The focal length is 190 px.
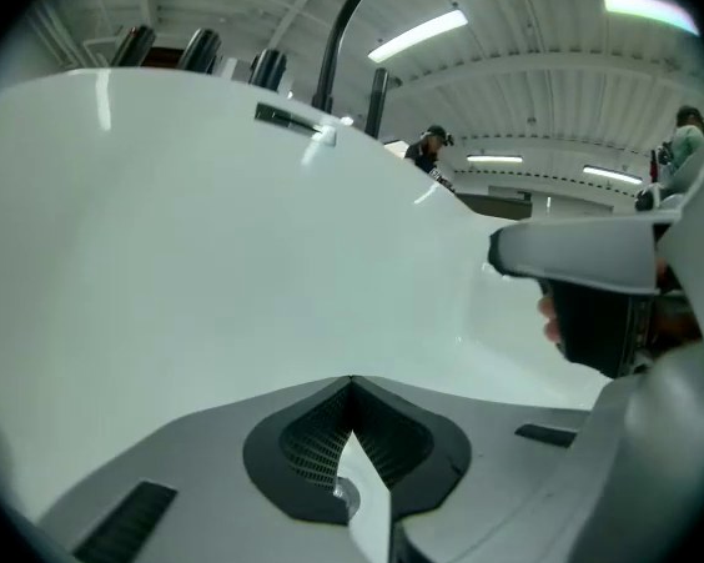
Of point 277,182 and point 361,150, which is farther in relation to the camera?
point 361,150

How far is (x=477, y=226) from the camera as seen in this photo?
0.570 metres

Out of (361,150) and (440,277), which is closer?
(361,150)

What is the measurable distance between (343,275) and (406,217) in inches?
6.97

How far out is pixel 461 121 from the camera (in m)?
2.429

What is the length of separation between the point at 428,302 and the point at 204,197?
0.476 m

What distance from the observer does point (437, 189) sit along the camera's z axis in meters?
0.404

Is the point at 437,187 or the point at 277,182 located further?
the point at 437,187

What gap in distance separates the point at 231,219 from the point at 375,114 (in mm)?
304

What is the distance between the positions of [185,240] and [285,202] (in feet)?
0.391

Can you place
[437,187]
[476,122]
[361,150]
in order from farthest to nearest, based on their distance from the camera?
1. [476,122]
2. [437,187]
3. [361,150]

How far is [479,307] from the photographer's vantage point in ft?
1.725

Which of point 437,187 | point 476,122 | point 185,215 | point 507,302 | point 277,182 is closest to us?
point 185,215

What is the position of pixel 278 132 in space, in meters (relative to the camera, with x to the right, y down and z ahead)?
(-0.087, -0.175, 0.179)

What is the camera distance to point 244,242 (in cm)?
19.5

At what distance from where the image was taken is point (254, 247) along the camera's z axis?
0.203 metres

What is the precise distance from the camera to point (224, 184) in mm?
164

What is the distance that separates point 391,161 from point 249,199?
0.814 ft

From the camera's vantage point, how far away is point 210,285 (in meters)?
0.183

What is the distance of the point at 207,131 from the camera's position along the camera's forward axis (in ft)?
0.442

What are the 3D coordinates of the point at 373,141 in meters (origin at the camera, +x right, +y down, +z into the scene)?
(0.035, -0.229, 0.264)

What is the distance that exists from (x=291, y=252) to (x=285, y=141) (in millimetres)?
138

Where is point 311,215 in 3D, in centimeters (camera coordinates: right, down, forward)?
(-5.3, -8.7, 23.6)
